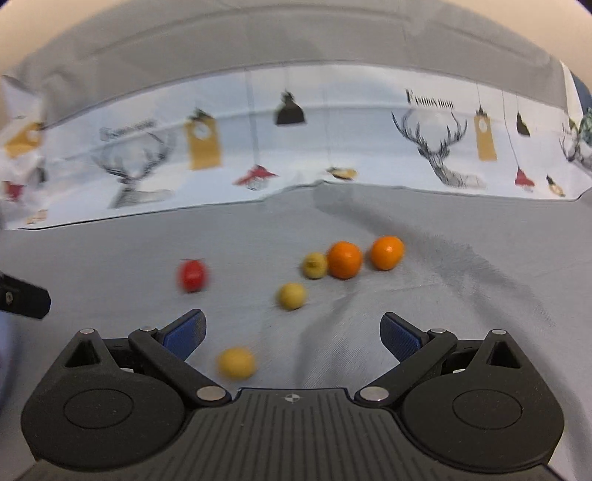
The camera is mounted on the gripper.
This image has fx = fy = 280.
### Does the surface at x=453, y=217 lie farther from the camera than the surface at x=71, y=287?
Yes.

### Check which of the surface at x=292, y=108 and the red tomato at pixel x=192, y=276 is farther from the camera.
surface at x=292, y=108

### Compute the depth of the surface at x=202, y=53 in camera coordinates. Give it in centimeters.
39.3

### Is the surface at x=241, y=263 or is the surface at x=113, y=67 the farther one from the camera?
surface at x=113, y=67

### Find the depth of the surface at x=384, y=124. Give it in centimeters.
47.0

